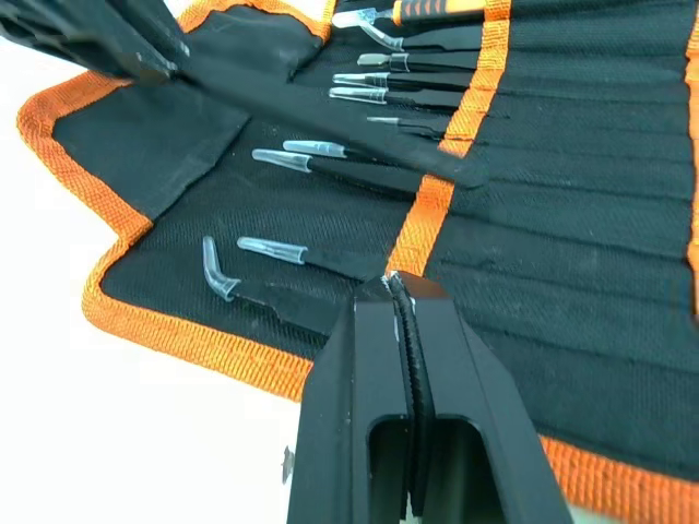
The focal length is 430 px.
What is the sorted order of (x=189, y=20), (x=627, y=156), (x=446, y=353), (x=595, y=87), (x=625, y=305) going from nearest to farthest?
(x=446, y=353) → (x=625, y=305) → (x=627, y=156) → (x=595, y=87) → (x=189, y=20)

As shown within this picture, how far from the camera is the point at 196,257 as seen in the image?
12.9cm

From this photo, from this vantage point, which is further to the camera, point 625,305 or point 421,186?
point 421,186

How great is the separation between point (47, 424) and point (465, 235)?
11.4 centimetres

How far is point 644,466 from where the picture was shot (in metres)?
0.074

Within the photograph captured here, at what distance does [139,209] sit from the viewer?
14.0cm

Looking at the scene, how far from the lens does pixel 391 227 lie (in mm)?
120

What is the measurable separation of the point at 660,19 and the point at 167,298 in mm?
185

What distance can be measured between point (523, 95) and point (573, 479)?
0.119 meters

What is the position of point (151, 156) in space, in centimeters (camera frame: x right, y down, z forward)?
(-7.1, -3.5, 15.2)

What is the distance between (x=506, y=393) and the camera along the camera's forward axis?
0.065m

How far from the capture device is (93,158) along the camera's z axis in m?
0.141

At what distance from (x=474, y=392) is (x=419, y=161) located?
0.238 ft

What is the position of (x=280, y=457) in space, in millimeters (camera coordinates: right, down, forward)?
(-15, 42, 89)

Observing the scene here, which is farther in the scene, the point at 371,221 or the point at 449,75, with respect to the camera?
the point at 449,75

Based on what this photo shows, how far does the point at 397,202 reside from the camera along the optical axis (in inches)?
4.97

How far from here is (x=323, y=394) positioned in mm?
63

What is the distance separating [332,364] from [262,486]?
3.8 centimetres

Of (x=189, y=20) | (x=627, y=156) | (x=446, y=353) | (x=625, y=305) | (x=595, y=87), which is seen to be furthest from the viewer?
(x=189, y=20)

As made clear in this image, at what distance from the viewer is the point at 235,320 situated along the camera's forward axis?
11.2 cm

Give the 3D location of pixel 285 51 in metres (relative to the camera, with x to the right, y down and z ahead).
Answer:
(-0.029, -0.092, 0.192)

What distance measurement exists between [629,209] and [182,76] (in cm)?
12.4
